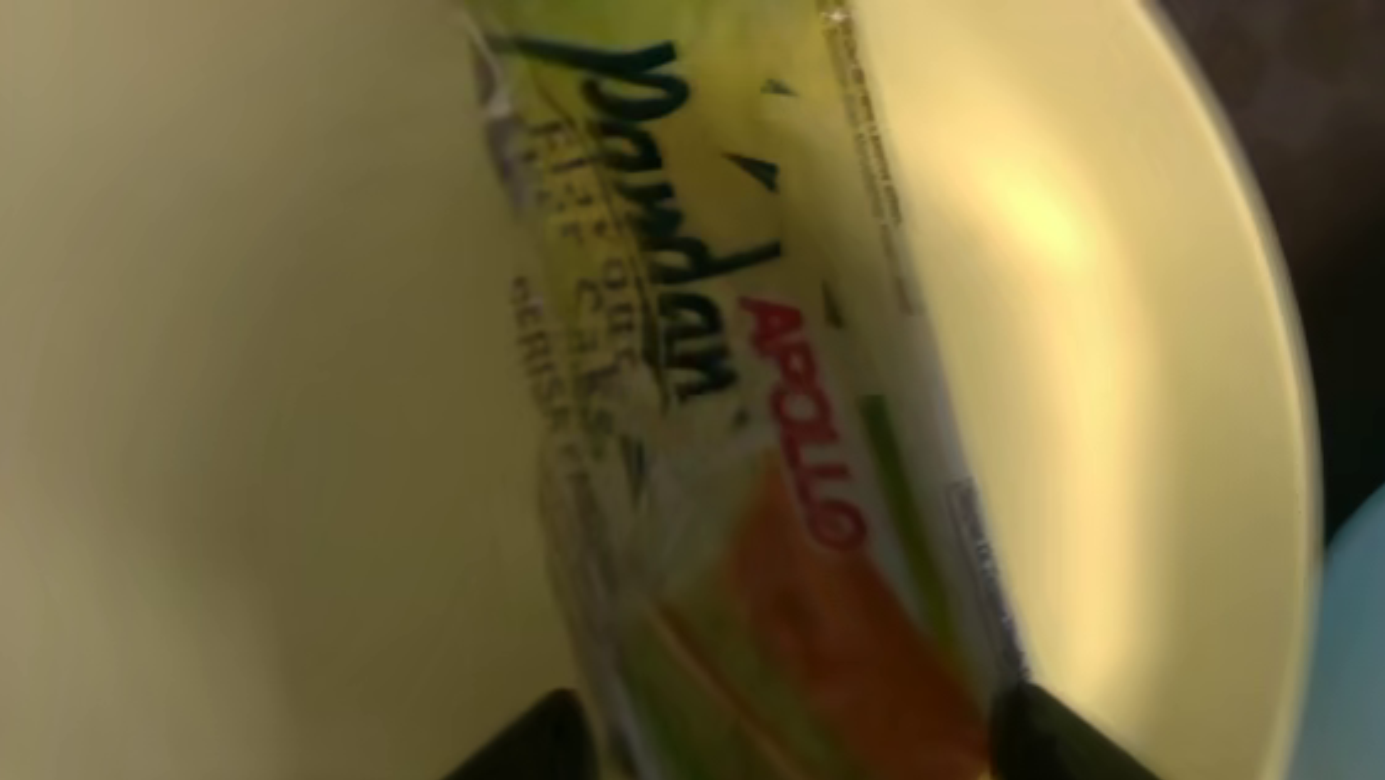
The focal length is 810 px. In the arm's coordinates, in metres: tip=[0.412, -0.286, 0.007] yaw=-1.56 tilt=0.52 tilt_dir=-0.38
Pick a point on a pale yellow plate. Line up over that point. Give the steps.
Pale yellow plate: at (277, 628)
Spot straight below the gripper: (777, 729)
Gap right in the picture ≈ -0.059 m
Gap up in the picture ≈ 0.012 m
Picture right, in the arm's axes = (cos(yaw), sin(yaw)) = (cos(-1.56), sin(-1.56)) = (0.011, -1.000)
Picture up, in the arm's axes = (-sin(yaw), cos(yaw)) = (1.000, 0.011)
Move = gap right × picture right + gap up × picture up = -0.059 × (0.011, -1.000) + 0.012 × (1.000, 0.011) = (0.011, 0.059) m
Target = tip + move = (0.412, -0.286) + (0.011, 0.059) = (0.423, -0.227) m
Distance to move = √(0.011² + 0.059²) = 0.060 m
Already lined up (within 0.02 m)? 0.060 ≥ 0.02, so no
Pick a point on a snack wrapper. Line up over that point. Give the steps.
Snack wrapper: at (776, 578)
Spot straight below the gripper: (777, 729)
Gap right in the picture ≈ -0.002 m
Gap up in the picture ≈ 0.019 m
Picture right, in the arm's axes = (cos(yaw), sin(yaw)) = (cos(-1.56), sin(-1.56)) = (0.011, -1.000)
Picture up, in the arm's axes = (-sin(yaw), cos(yaw)) = (1.000, 0.011)
Move = gap right × picture right + gap up × picture up = -0.002 × (0.011, -1.000) + 0.019 × (1.000, 0.011) = (0.019, 0.002) m
Target = tip + move = (0.412, -0.286) + (0.019, 0.002) = (0.431, -0.284) m
Distance to move = √(0.019² + 0.002²) = 0.019 m
Already lined up (within 0.02 m)? 0.019 < 0.02, so yes
